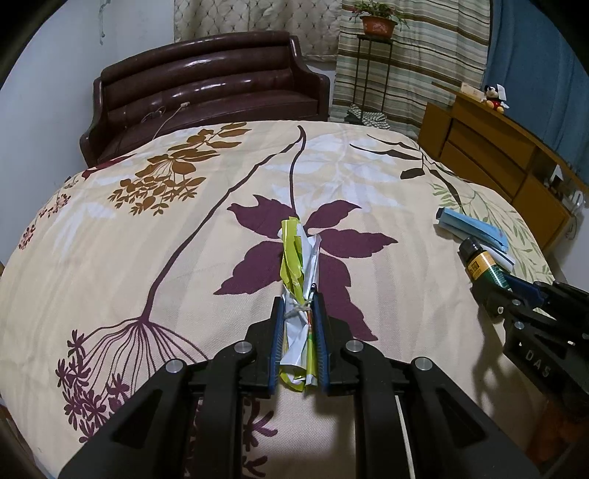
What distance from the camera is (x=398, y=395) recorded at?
0.204ft

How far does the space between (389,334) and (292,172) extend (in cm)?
17.4

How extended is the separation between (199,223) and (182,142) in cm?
25.1

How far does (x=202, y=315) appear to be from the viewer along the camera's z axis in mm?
121

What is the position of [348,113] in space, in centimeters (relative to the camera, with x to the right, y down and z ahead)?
(44.4, -117.5, 169.0)

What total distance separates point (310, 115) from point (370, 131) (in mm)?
1409

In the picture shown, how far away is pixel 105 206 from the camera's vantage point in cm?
19.0

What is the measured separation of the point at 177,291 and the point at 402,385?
135 millimetres

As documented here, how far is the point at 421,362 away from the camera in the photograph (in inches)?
2.54

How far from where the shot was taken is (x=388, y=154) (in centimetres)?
29.9

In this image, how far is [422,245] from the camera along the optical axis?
164mm

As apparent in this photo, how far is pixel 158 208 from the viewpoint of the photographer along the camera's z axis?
0.19 metres

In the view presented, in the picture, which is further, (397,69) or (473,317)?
(397,69)

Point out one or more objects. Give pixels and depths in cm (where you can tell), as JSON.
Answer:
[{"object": "tall metal plant stand", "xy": [368, 74], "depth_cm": 148.1}, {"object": "cream floral cloth", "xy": [110, 228], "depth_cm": 16.6}, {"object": "pale wall", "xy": [48, 74]}, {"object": "dark brown leather sofa", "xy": [206, 85], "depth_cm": 138.8}, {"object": "blue curtain", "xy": [533, 55]}]

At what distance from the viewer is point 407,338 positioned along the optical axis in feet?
0.38

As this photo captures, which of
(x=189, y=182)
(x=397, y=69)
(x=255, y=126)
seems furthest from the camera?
(x=397, y=69)

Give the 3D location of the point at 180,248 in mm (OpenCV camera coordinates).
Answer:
(-89, 0, 154)
